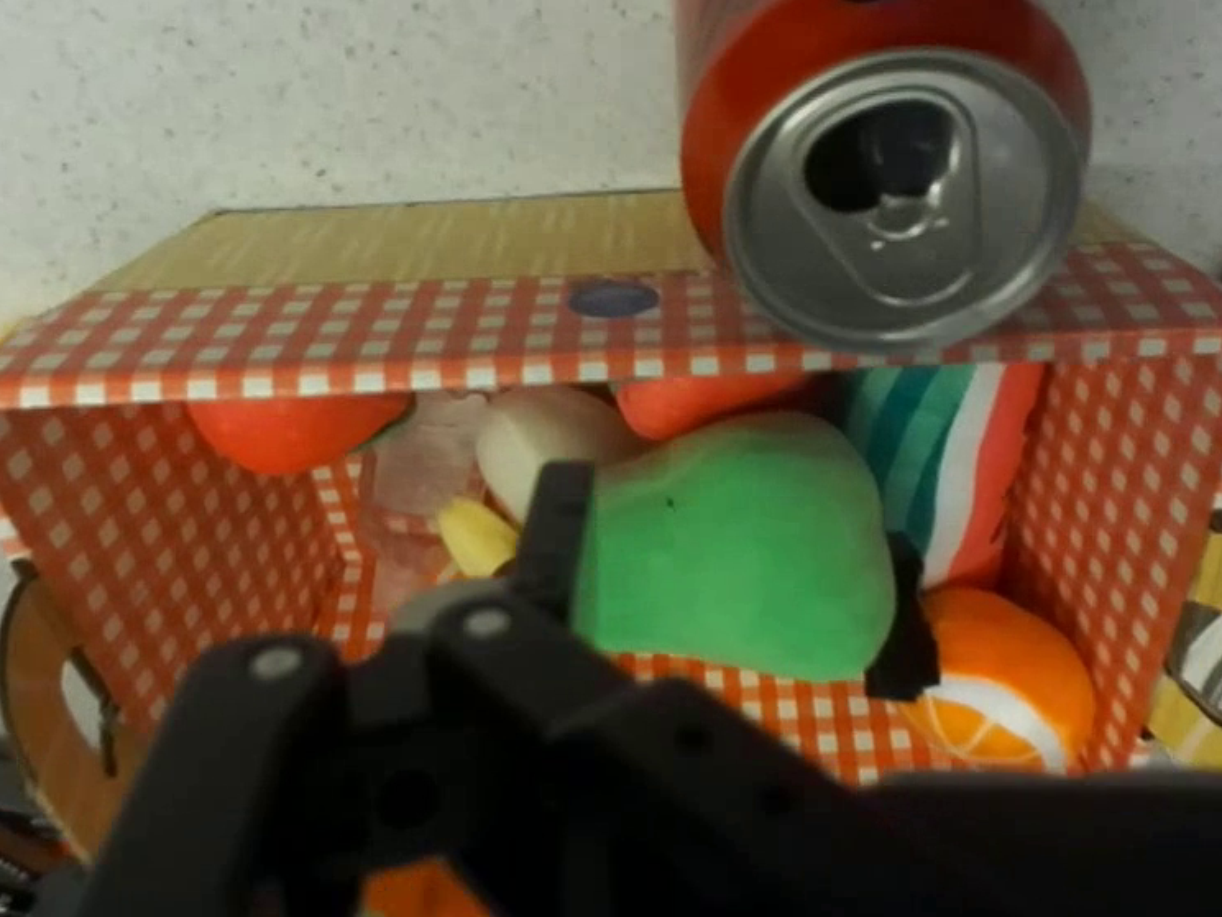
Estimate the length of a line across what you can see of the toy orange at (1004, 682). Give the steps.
True size ~ 4.2 cm
Opposite edges: (935, 668), (1094, 702)
Apparent size = sqrt((1094 - 935)**2 + (702 - 668)**2) = 163 px
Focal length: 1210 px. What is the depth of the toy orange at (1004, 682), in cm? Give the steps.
Depth = focal length * true size / apparent size = 1210 * 4.2 / 163 = 31.2 cm
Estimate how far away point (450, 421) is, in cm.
35.7
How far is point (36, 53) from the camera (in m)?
0.288
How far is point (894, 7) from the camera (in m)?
0.170
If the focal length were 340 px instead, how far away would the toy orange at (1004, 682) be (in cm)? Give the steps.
Depth = focal length * true size / apparent size = 340 * 4.2 / 163 = 8.8 cm
